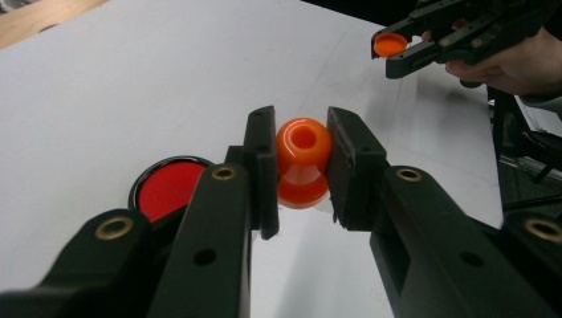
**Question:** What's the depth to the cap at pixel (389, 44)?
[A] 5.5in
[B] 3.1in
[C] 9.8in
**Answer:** C

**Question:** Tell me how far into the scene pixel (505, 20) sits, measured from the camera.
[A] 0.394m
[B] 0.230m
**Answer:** B

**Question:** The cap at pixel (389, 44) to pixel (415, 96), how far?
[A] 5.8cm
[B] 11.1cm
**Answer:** B

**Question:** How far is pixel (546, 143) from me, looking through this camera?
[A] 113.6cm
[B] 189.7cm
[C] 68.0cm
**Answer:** C

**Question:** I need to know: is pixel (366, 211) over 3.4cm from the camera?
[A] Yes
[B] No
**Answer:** A

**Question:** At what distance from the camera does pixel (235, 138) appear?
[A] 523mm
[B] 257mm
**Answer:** B

